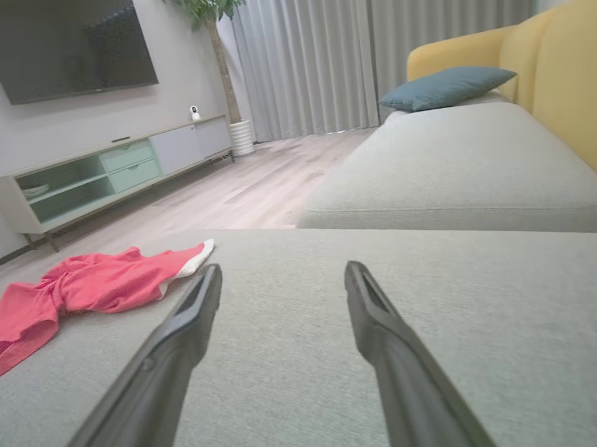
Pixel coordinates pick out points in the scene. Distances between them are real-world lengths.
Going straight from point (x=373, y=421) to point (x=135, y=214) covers 237cm.
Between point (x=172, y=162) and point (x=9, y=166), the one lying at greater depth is point (x=172, y=162).
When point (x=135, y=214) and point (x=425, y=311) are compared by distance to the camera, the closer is point (x=425, y=311).
